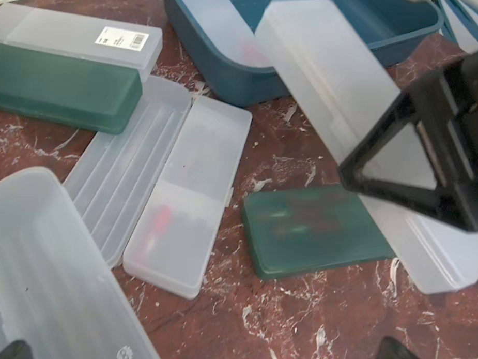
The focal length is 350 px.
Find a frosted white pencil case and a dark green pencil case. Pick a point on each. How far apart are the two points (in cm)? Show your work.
Frosted white pencil case: pixel (325, 61), depth: about 23.9 cm
Dark green pencil case: pixel (297, 227), depth: about 32.0 cm
Offset in the image plane: about 12.2 cm
Depth offset = 32.0 - 23.9 = 8.1 cm
Total distance = sqrt(offset in the image plane^2 + depth offset^2) = sqrt(12.2^2 + 8.1^2) = 14.6 cm
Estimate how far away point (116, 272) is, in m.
0.302
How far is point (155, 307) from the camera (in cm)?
29.0
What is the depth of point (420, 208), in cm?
17.2
